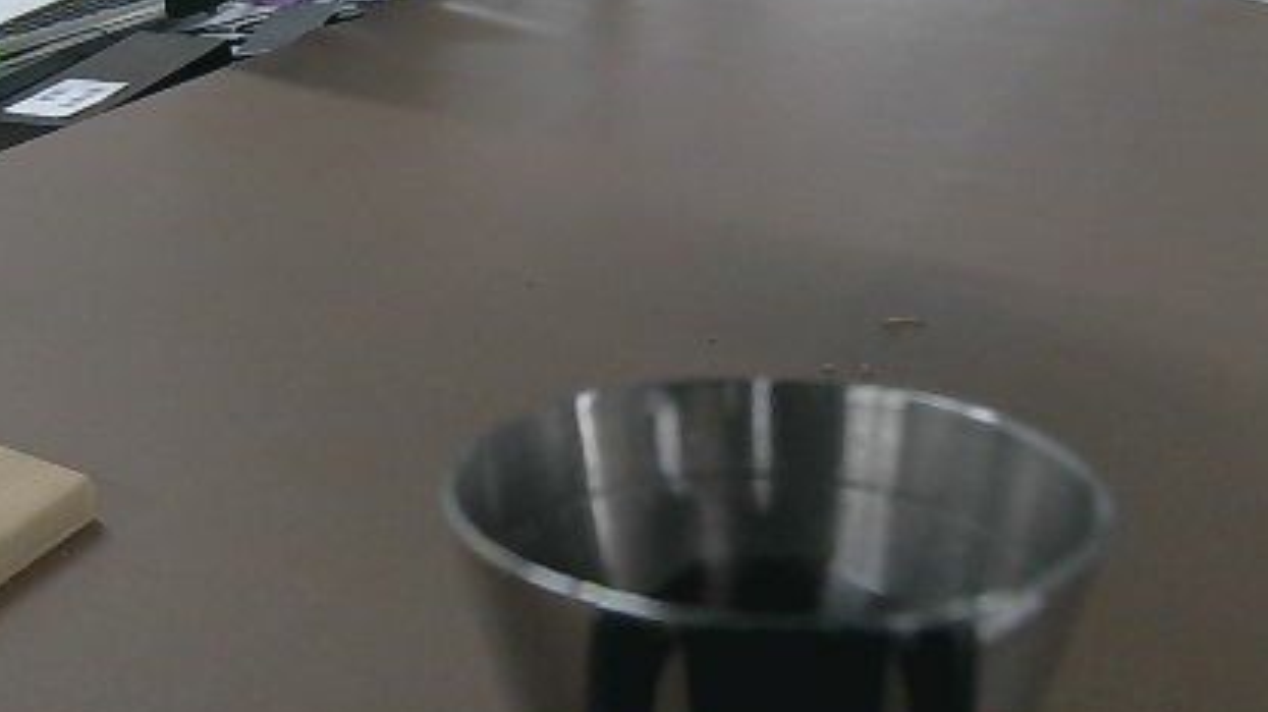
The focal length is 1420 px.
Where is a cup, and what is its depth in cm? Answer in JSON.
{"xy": [841, 527], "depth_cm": 17.0}
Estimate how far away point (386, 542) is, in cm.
46.8
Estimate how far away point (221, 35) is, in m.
1.210
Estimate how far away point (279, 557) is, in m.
0.460
